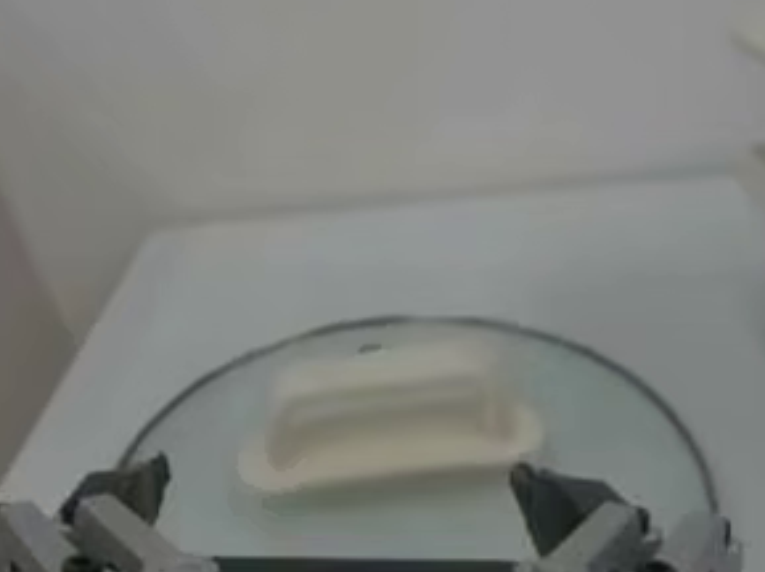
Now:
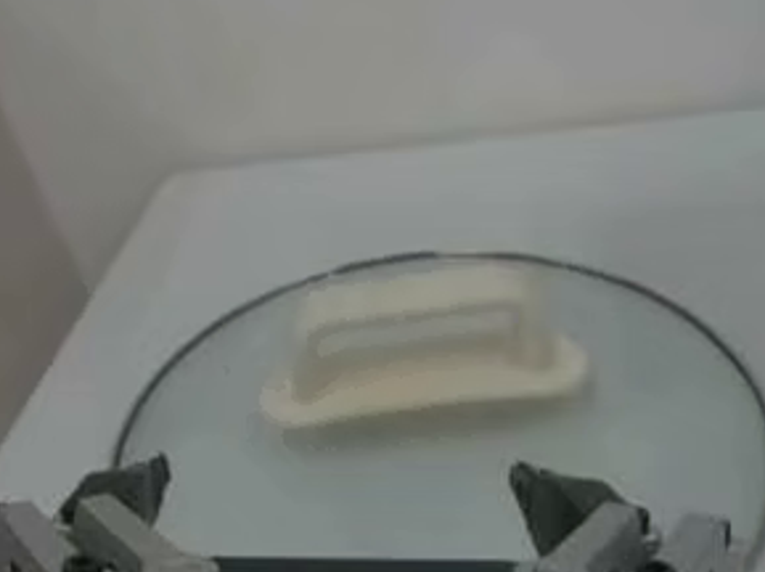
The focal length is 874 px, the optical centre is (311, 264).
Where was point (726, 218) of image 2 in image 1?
[680, 286]
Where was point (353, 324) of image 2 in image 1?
[325, 397]
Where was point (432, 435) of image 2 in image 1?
[400, 500]
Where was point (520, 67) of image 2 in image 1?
[488, 134]
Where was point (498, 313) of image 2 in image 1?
[461, 388]
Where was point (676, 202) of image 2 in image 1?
[634, 269]
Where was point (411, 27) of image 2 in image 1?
[385, 95]
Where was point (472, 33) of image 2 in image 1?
[443, 101]
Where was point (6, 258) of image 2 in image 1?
out of view
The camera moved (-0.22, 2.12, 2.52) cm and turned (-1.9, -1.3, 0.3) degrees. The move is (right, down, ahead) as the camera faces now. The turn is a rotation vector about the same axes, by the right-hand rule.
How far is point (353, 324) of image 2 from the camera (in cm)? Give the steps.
Match in image 1: (325, 397)
Lens distortion: small
Corrected for the turn = (325, 397) rotated by (1.9, 1.3, -0.3) degrees = (345, 367)
Disparity in y = 367 − 324 = 43 px
Pixels from centre = 367 − 264 = 103 px
Depth = (focal length × move down − pixels from centre × move ahead) / disparity = (874 × 2.12 − 103 × 2.52) / 43 = (1852.88 − 259.56) / 43 = 1593.32 / 43 = 37.1 cm
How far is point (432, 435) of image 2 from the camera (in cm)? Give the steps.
Match in image 1: (400, 500)
Lens distortion: small
Corrected for the turn = (400, 500) rotated by (1.9, 1.3, -0.3) degrees = (420, 469)
Disparity in y = 469 − 435 = 34 px
Pixels from centre = 469 − 264 = 205 px
Depth = (focal length × move down − pixels from centre × move ahead) / disparity = (874 × 2.12 − 205 × 2.52) / 34 = (1852.88 − 516.6) / 34 = 1336.28 / 34 = 39.3 cm
